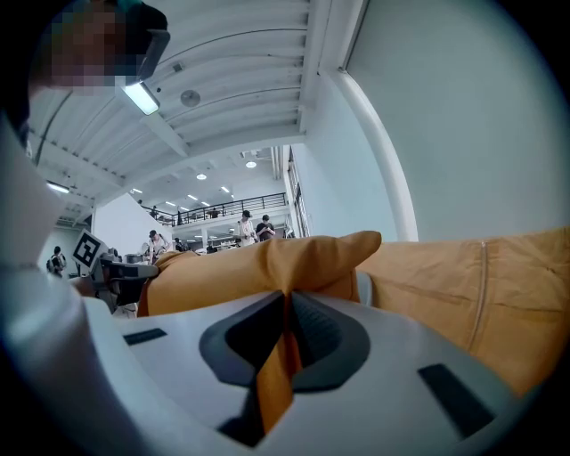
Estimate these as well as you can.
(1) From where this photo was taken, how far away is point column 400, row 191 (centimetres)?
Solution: 64.7
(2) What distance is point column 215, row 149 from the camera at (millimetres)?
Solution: 1774
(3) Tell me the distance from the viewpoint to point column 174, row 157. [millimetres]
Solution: 1732
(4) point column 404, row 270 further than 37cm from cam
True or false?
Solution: True
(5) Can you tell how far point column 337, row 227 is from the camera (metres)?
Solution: 1.433
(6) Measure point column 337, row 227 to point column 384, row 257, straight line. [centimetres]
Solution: 76.2
